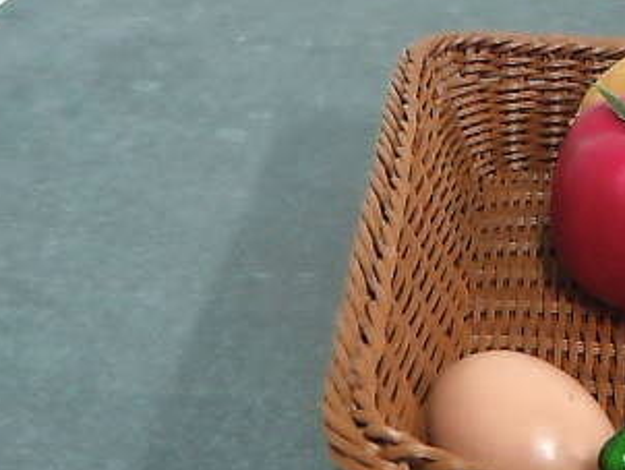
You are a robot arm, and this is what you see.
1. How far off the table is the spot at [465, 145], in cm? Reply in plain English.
Measured up from the table, the spot at [465, 145] is at 2.7 cm.
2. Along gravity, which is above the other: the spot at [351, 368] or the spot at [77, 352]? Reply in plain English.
The one that's higher is the spot at [351, 368].
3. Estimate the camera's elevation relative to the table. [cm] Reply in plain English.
The camera is 20.9 cm above the table.
